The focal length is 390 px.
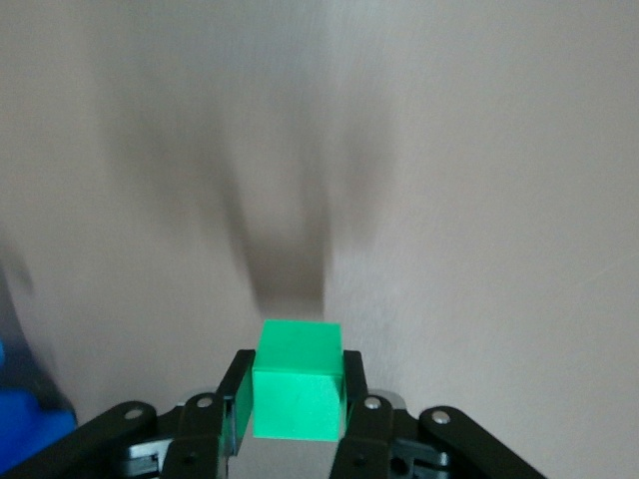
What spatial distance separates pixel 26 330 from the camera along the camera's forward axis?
21.7 cm

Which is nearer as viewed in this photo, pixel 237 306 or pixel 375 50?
pixel 375 50

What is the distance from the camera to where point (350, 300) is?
214mm

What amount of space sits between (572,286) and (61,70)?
28.4 centimetres

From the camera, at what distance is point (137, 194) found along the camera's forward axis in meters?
0.20

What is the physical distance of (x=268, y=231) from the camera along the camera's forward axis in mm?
203

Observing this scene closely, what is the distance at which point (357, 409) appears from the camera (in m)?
0.12

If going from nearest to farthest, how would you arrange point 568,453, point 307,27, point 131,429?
point 131,429 → point 307,27 → point 568,453

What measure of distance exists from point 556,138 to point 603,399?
160 millimetres

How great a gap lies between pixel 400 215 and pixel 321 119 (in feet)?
0.20

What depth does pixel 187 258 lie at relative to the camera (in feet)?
0.68

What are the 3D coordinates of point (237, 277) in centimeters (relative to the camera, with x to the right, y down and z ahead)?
(-4.6, 1.9, 21.0)

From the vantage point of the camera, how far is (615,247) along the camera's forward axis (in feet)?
0.67

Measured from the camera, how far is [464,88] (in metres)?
0.18

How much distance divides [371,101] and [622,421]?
9.54 inches

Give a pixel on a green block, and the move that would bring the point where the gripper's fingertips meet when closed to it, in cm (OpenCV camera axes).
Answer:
(296, 384), offset (0.0, -0.9, -1.8)

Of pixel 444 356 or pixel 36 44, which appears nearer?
pixel 36 44

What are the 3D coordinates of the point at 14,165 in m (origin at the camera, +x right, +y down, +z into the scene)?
(-0.156, -0.040, 0.194)
